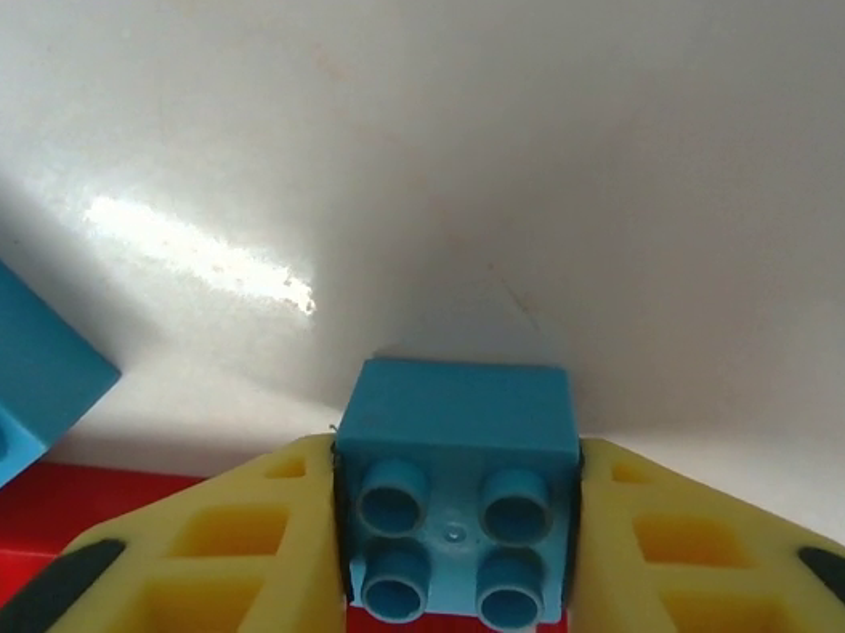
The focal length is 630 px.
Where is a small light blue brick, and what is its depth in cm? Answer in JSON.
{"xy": [456, 497], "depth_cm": 8.3}
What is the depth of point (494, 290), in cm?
9.4
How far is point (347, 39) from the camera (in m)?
0.083
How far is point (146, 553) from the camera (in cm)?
6.1
